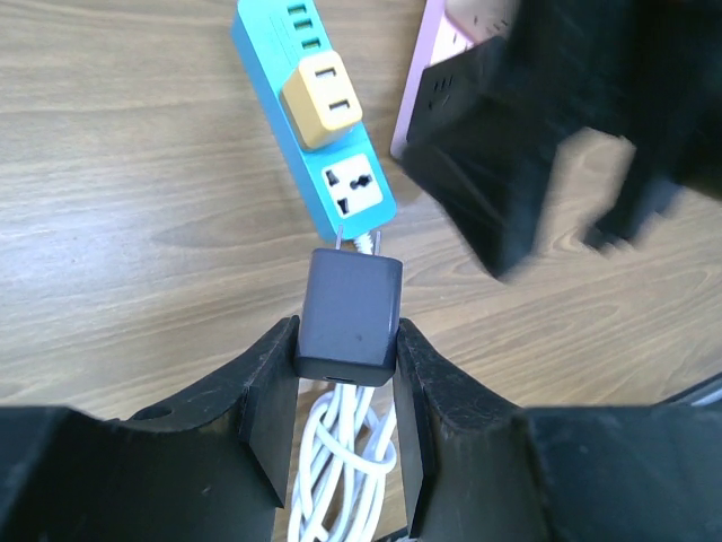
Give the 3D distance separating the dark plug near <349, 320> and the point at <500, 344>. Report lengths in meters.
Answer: approximately 0.273m
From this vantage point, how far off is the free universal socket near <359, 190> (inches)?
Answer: approximately 11.3in
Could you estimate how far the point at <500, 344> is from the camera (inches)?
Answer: approximately 14.7in
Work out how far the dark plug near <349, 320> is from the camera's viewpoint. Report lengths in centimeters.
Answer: approximately 13.1cm
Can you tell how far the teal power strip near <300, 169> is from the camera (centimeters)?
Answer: approximately 28.3cm
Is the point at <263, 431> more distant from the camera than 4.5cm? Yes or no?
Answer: yes
